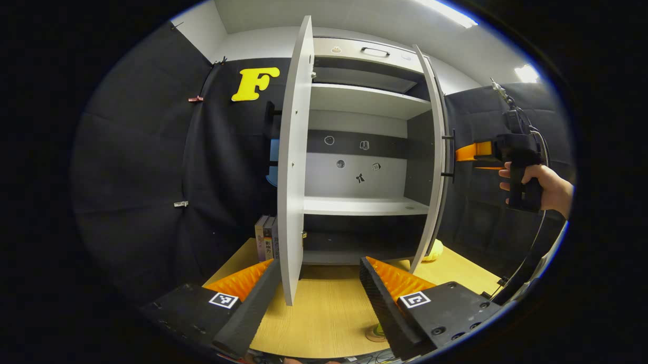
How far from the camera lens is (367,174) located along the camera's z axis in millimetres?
775

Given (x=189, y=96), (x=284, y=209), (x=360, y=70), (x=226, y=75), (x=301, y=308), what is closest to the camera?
(x=284, y=209)

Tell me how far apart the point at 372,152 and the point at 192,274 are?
53.17 inches

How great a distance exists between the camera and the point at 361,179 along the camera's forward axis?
30.58 inches

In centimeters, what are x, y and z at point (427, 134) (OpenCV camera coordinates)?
(43.0, -22.1, 58.0)

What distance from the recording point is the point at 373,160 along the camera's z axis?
0.766 metres

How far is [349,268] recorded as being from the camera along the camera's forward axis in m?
0.633

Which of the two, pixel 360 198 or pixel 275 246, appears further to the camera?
pixel 360 198

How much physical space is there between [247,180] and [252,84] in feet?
2.298

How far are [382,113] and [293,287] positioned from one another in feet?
2.684

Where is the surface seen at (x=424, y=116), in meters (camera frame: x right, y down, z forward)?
(0.438, -0.321, 0.584)

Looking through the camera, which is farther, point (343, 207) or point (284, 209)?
point (343, 207)

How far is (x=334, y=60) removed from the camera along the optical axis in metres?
0.481

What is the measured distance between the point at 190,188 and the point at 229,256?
0.564 m

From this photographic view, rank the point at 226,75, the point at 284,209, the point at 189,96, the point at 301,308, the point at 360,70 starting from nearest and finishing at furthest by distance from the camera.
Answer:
the point at 284,209 < the point at 301,308 < the point at 360,70 < the point at 189,96 < the point at 226,75

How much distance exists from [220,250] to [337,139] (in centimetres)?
105.2

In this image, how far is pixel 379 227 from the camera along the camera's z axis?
2.556 feet

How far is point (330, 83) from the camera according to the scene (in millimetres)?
700

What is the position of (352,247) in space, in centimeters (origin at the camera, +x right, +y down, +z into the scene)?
(11.4, 29.4, 61.3)

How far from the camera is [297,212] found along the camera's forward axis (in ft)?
1.098

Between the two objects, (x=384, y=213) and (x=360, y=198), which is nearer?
(x=384, y=213)

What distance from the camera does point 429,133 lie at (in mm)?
562

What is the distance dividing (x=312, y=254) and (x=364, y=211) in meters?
0.252
